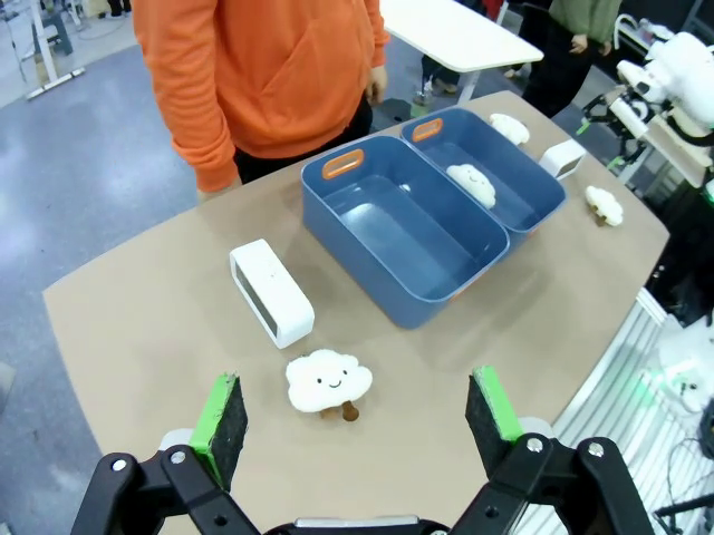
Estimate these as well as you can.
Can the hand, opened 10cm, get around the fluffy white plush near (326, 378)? yes
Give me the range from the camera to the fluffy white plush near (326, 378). 451mm
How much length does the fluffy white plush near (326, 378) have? 97mm
